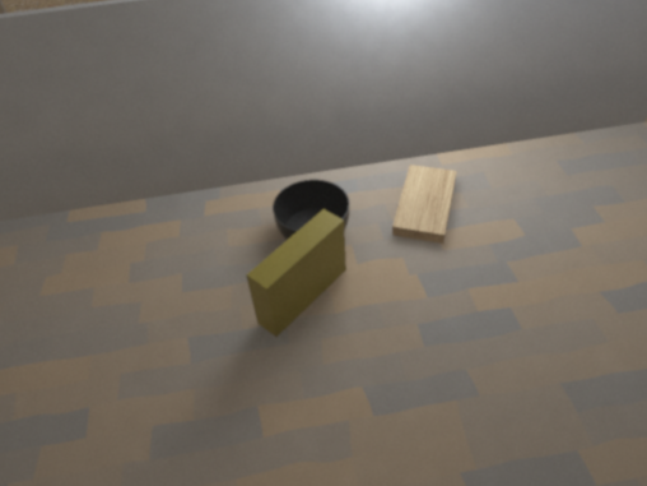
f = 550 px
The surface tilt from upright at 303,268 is 0 deg.
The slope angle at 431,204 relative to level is 0 deg.
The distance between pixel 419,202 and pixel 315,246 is 312 mm.
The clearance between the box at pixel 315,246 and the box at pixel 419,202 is 127 mm.
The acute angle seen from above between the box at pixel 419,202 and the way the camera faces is 20 deg.
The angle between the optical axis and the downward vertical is 43 deg.
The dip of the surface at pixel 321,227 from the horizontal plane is 1 deg.
